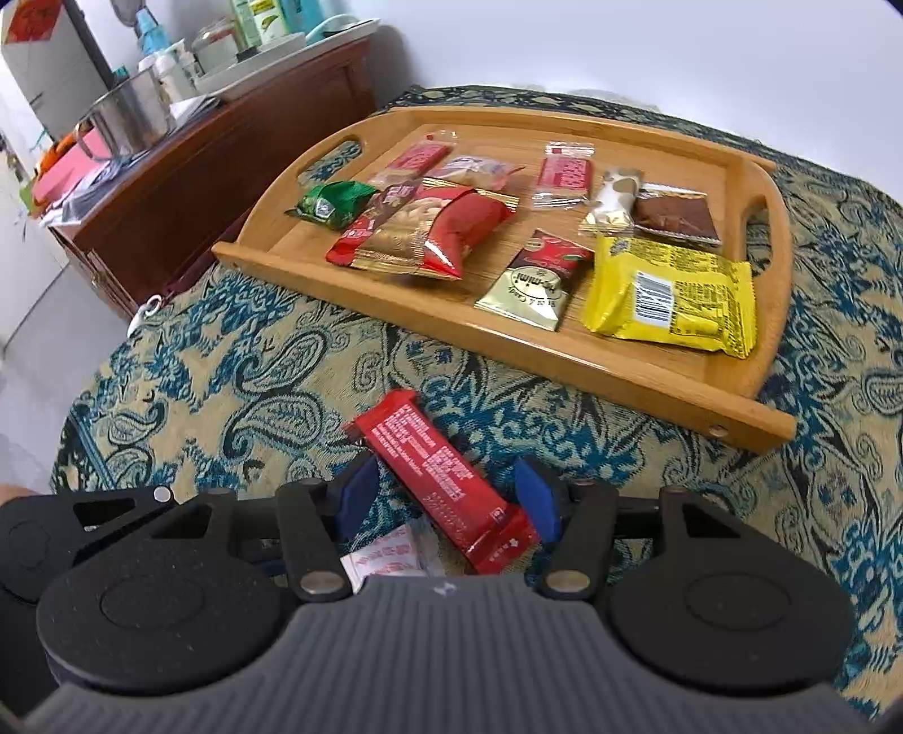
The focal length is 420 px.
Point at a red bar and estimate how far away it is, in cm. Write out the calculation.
Location: (441, 475)
Edges: (420, 503), (467, 461)
Apparent size = sqrt((467 - 420)^2 + (503 - 461)^2) = 63 px
Physical size: about 2.4 cm
Distance from the camera = focal length * physical size / apparent size = 420 * 2.4 / 63 = 16.0 cm
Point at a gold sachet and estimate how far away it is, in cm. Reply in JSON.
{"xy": [537, 283], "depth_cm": 20.1}
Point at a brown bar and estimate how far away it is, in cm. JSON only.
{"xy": [672, 212], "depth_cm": 21.3}
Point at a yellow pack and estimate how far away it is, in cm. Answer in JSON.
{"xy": [672, 294], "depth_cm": 16.7}
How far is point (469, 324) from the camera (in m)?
0.187
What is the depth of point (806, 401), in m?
0.152
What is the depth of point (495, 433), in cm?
18.3
